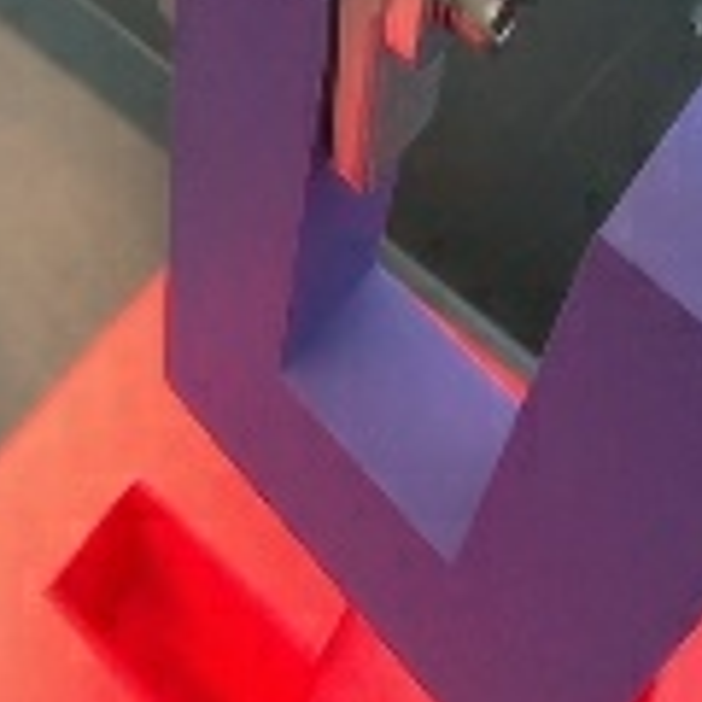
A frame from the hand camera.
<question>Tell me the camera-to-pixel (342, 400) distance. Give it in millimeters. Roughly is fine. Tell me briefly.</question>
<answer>The estimated depth of pixel (342, 400) from the camera is 172 mm.</answer>
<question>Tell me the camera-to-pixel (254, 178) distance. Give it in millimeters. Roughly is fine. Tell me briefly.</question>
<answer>The estimated depth of pixel (254, 178) from the camera is 149 mm.</answer>
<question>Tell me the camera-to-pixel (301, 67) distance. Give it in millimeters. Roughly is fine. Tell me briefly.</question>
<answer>The estimated depth of pixel (301, 67) from the camera is 130 mm.</answer>
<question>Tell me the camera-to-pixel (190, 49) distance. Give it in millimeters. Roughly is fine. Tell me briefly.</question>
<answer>The estimated depth of pixel (190, 49) from the camera is 144 mm.</answer>
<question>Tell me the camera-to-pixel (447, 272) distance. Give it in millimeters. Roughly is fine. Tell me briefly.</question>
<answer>The estimated depth of pixel (447, 272) from the camera is 379 mm.</answer>
